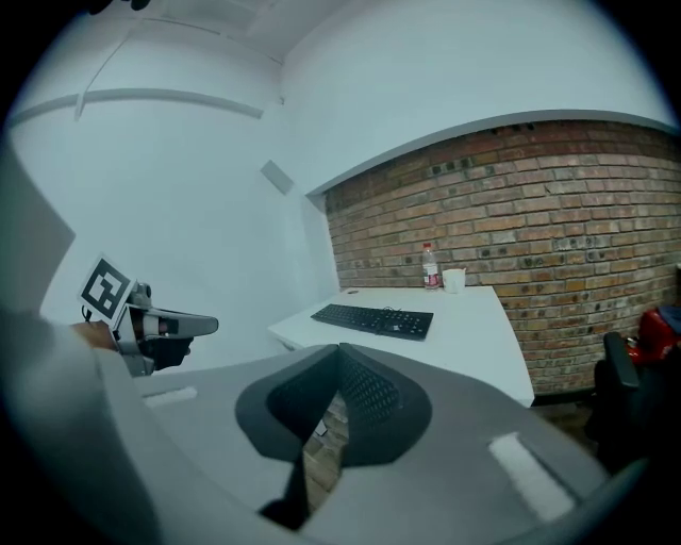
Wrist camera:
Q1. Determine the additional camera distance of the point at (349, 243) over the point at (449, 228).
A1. roughly 36.8 cm

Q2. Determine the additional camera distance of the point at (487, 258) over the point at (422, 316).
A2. roughly 11.3 cm

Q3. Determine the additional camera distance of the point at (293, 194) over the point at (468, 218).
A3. roughly 38.8 cm

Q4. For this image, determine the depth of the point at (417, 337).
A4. roughly 36.2 cm

